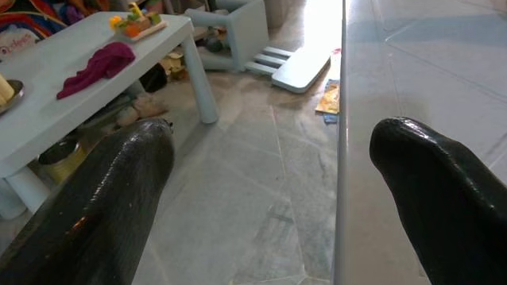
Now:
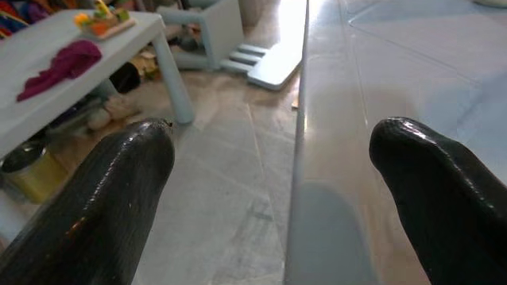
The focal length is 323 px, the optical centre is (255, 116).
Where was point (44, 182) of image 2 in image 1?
hidden
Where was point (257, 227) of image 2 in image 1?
[278, 229]
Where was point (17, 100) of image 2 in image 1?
[57, 98]
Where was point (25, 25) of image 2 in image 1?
[64, 26]
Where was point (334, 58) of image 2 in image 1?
[373, 77]
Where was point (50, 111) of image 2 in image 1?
[86, 109]
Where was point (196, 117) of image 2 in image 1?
[220, 117]
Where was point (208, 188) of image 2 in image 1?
[231, 188]
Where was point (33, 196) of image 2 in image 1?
hidden
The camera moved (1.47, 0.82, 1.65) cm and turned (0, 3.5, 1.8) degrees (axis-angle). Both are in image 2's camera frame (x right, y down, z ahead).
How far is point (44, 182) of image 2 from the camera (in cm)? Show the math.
In image 1: hidden, so can't triangulate
Depth by eye: about 100.1 cm
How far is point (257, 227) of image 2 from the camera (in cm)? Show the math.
In image 1: (278, 229)
Lens distortion: small
With the camera's turn undone = (278, 229) rotated by (0, -3.5, -1.8) degrees = (262, 228)
Parallax in x = 262 - 257 = 5 px, too small to triangulate
Depth by eye: about 90.4 cm
